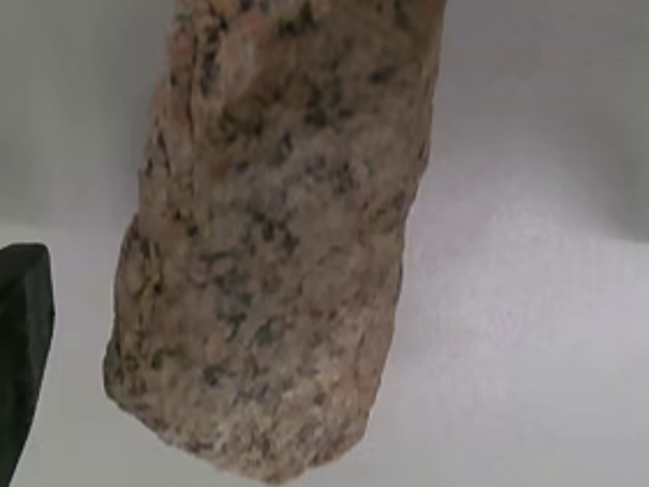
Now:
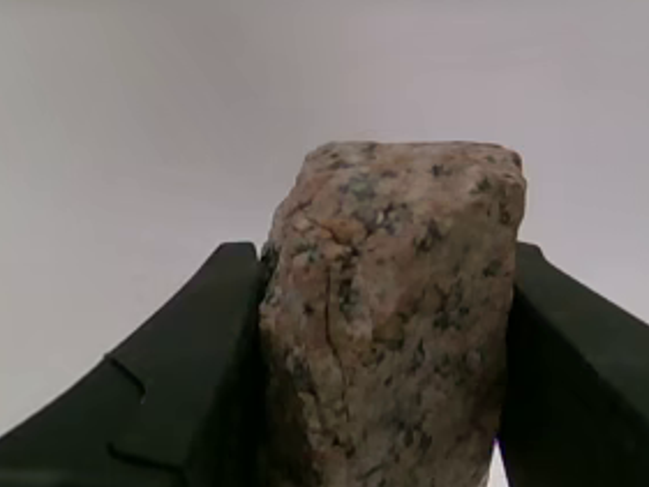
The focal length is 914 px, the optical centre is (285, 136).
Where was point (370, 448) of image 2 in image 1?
moved
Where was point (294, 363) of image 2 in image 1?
moved
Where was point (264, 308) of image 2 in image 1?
on the gripper
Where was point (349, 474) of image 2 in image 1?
moved
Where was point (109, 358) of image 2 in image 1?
on the gripper
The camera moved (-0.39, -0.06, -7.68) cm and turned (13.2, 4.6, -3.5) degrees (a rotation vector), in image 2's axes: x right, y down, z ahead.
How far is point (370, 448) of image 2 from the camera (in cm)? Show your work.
Match in image 1: it moved, so can't triangulate
Depth ~ 8.5 cm
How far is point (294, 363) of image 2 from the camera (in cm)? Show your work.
Match in image 1: it moved, so can't triangulate
Depth ~ 8.2 cm
